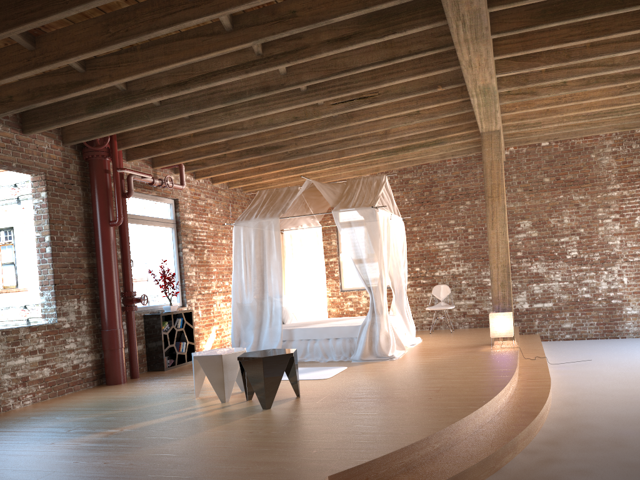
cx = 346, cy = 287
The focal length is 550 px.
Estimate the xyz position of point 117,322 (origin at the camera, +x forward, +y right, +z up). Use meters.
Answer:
(7.18, -3.00, -0.45)

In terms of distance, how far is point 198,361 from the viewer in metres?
5.57

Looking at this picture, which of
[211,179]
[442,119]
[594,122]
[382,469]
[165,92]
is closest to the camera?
[382,469]

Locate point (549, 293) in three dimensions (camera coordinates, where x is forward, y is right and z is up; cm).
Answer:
(1029, 376, -11)

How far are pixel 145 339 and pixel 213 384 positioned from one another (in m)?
3.08

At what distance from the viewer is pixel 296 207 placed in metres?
9.21

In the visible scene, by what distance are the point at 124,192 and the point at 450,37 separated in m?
4.72

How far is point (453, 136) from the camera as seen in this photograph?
9492 mm

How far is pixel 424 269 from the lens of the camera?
36.0 ft

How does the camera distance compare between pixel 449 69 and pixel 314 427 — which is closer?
pixel 314 427

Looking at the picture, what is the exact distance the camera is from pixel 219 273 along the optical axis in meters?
10.3

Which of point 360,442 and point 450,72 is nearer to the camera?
point 360,442

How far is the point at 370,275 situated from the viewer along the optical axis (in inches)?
302

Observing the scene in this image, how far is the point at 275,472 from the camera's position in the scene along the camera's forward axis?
337 cm

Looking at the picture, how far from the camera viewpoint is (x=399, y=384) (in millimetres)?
5812

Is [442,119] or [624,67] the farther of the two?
[442,119]

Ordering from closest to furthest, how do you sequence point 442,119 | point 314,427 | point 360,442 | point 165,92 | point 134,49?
1. point 360,442
2. point 314,427
3. point 134,49
4. point 165,92
5. point 442,119

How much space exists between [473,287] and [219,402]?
6.43 m

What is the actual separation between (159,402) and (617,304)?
8.05m

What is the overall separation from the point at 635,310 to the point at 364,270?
5.38 m

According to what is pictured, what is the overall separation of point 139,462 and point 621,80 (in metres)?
7.11

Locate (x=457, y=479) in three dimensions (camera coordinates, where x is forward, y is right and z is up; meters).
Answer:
(3.56, 0.72, -1.24)

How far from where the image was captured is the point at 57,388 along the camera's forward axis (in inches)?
259
